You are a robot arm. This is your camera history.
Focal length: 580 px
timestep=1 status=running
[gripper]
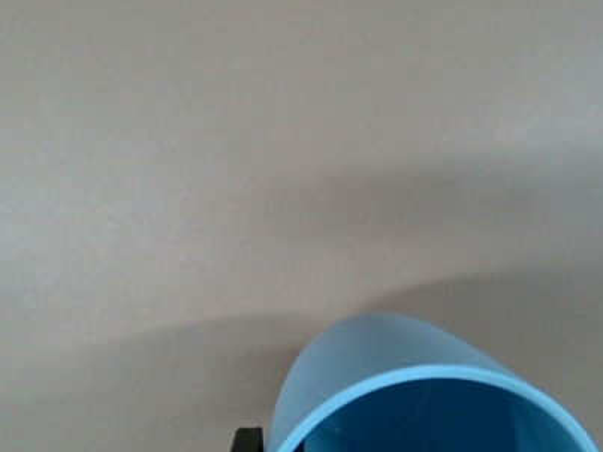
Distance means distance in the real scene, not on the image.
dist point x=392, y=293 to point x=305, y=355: 2in
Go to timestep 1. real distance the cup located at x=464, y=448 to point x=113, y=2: 9in
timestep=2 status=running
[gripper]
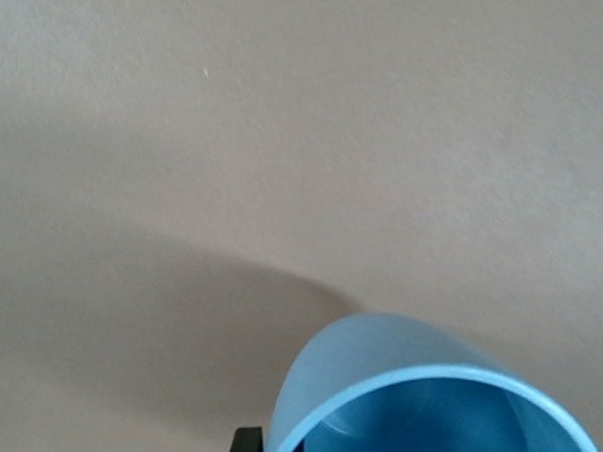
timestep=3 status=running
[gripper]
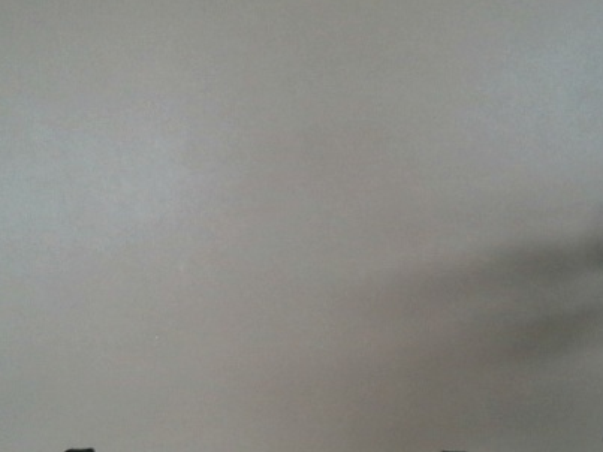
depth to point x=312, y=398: 24in
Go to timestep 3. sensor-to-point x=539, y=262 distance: 24in
